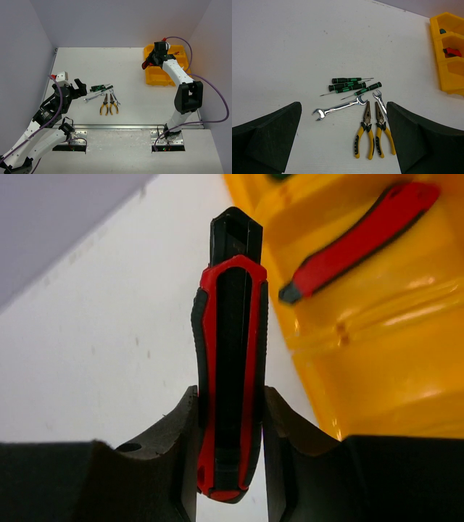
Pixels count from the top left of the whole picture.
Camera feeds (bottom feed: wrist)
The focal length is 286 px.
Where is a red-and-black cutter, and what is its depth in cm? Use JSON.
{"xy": [230, 340], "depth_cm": 12.0}
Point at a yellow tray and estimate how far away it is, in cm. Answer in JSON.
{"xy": [377, 377], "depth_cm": 27.8}
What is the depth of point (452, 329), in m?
0.251
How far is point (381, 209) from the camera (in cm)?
24.1
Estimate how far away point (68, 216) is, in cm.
37.6
